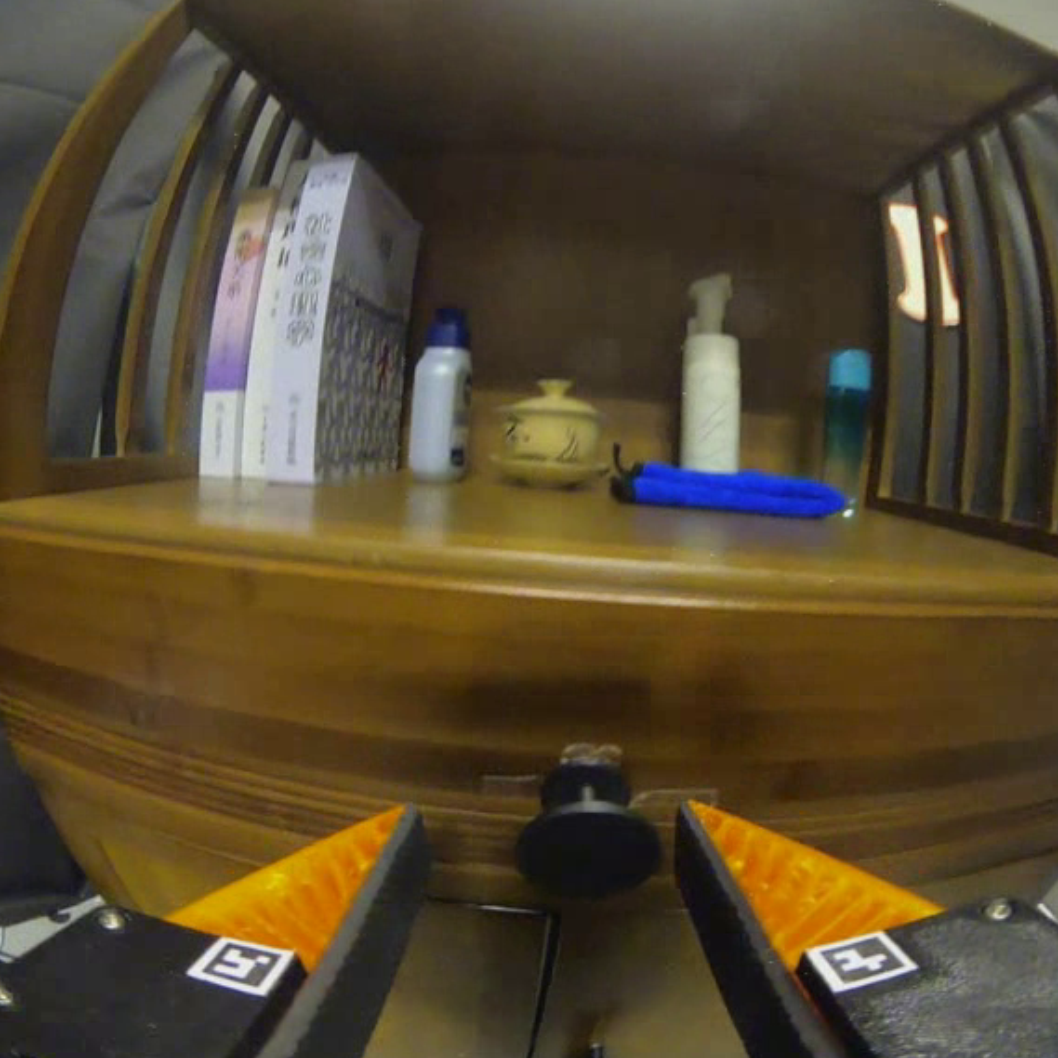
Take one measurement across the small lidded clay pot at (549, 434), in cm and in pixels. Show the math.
Physical span ≈ 6.8 cm
Opposite edges: (501, 434), (601, 434)
Apparent span = 601 − 501 = 100 px
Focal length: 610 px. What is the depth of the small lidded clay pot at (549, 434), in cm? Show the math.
Distance = focal length × physical span / apparent span = 610 × 6.8 / 100 = 41.5 cm
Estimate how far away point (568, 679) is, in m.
0.173
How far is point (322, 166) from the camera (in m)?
0.295
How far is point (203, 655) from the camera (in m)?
0.174
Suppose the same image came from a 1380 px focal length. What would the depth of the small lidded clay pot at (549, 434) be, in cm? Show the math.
Distance = focal length × physical span / apparent span = 1380 × 6.8 / 100 = 93.8 cm
